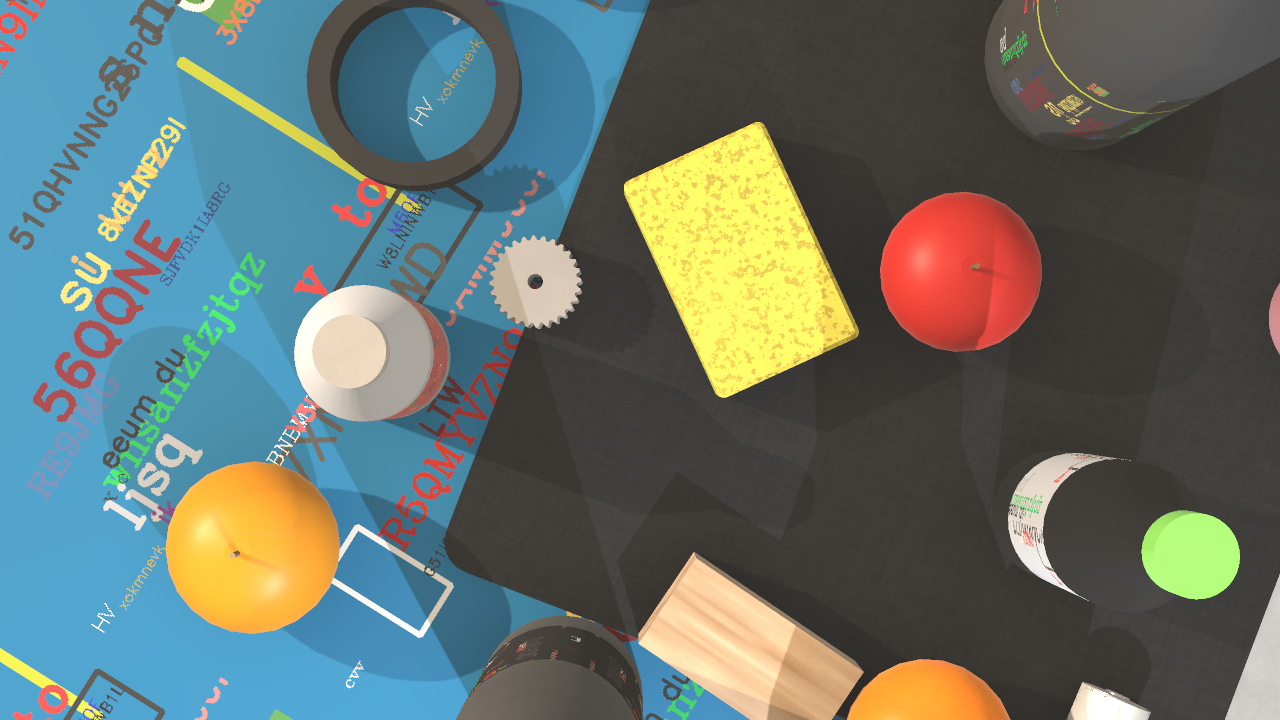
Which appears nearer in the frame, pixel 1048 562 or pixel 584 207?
pixel 1048 562

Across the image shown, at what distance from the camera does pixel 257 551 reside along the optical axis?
0.847 meters

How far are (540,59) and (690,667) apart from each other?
0.291 metres

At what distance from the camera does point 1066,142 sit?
0.898m

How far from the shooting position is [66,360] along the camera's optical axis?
91.8cm

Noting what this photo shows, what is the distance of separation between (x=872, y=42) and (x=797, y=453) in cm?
19.6

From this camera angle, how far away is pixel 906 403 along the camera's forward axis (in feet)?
3.004

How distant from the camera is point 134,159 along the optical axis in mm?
920

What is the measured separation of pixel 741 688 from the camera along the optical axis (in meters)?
0.877

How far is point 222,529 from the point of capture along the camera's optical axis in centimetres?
84.8

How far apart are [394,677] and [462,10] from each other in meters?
0.311

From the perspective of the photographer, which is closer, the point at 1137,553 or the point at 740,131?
the point at 1137,553

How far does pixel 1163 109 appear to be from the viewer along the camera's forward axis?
0.785 metres

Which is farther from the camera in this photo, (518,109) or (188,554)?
(518,109)

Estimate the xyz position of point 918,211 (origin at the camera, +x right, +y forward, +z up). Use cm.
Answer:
(12.4, 87.1, 6.6)

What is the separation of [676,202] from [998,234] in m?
0.144

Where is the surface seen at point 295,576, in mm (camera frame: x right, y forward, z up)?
(-150, 854, -94)
